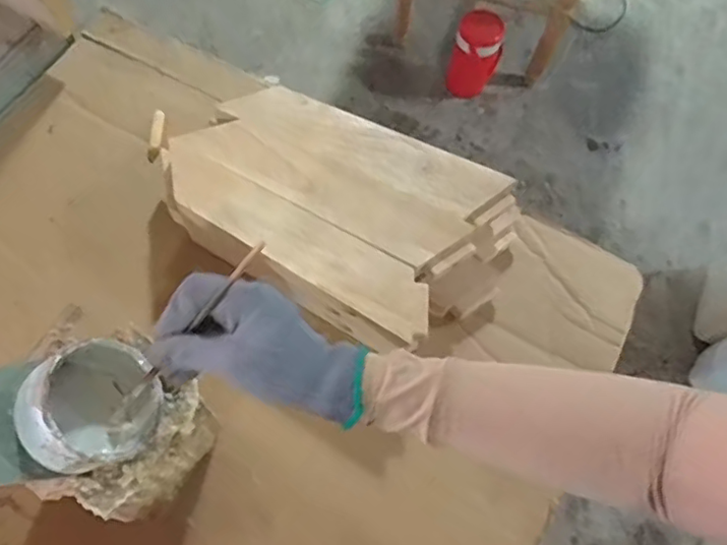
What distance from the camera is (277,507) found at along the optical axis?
548 mm

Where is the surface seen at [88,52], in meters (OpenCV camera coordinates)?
(-0.341, -0.274, 0.739)

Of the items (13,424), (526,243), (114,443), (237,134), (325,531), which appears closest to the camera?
(13,424)

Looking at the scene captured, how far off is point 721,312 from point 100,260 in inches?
52.57

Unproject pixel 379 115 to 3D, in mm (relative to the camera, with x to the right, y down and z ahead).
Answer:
(44, -432, 1678)

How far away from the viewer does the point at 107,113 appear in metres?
0.71

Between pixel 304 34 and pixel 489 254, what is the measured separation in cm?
131.7

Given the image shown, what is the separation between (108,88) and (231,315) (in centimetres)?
48.5

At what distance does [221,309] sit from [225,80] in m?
0.44

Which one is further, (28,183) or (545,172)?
(545,172)

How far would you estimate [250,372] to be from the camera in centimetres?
36.1

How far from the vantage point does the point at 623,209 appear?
1.56 meters

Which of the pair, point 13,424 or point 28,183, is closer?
point 13,424

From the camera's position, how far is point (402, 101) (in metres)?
1.65

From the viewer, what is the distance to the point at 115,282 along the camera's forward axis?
2.117ft

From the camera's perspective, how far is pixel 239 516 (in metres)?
0.55

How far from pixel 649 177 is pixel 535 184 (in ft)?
1.02

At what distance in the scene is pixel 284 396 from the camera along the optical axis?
361 millimetres

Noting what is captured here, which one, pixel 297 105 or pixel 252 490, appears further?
pixel 297 105

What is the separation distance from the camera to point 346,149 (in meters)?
0.60

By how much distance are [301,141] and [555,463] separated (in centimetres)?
39.1

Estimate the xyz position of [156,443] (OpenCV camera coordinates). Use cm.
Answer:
(-14.9, 12.3, 42.9)

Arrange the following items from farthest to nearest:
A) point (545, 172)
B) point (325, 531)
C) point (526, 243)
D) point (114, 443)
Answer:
point (545, 172) > point (526, 243) > point (325, 531) > point (114, 443)
